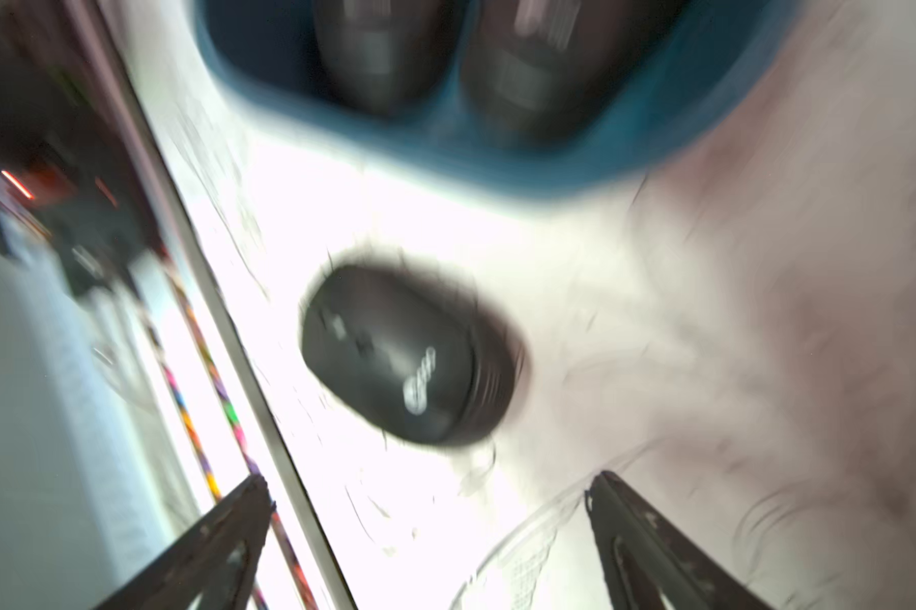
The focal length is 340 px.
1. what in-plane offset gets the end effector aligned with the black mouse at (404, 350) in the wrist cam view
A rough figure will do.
Shift 10 mm to the left and 15 mm up.
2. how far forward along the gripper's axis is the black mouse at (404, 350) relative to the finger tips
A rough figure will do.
That'd be 44 mm.
